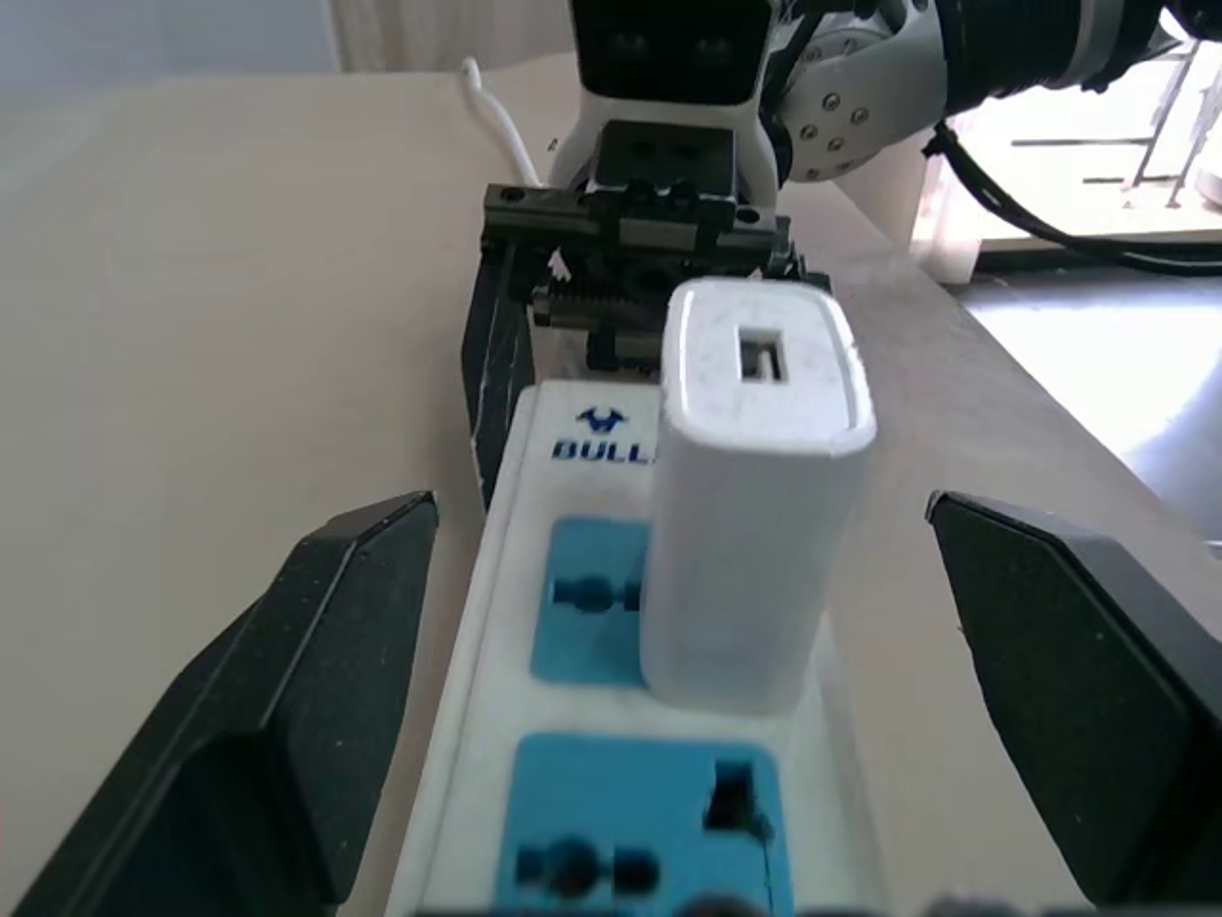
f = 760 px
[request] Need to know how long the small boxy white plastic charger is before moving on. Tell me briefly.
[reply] The actual length of the small boxy white plastic charger is close to 6.2 centimetres.
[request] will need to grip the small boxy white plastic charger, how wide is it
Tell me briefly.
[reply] The width across the small boxy white plastic charger works out to 2.3 centimetres.
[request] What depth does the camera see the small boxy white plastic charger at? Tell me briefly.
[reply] The small boxy white plastic charger has a depth from the camera of 8.6 centimetres.
